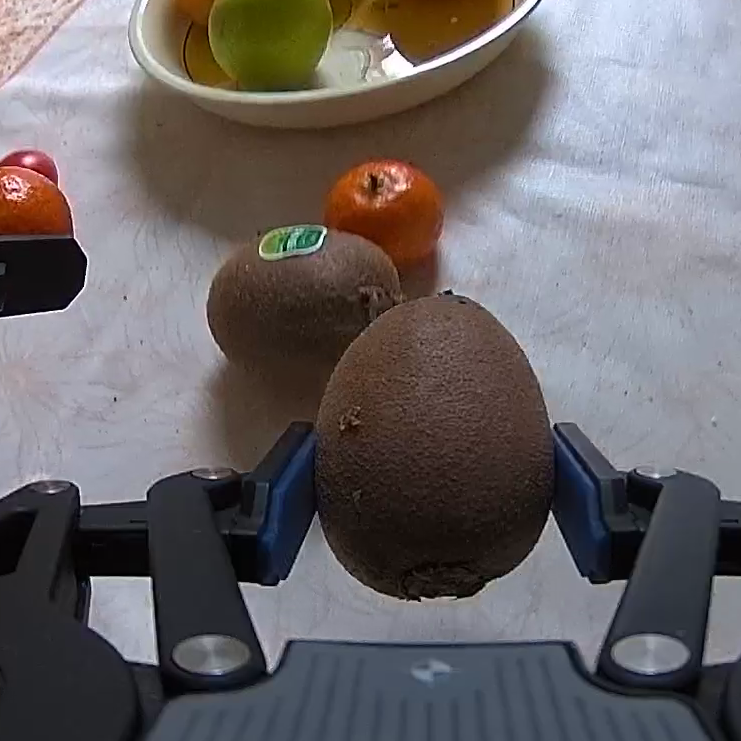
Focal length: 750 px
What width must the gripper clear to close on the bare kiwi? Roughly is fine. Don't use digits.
Four centimetres

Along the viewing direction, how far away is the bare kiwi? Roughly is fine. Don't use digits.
Twelve centimetres

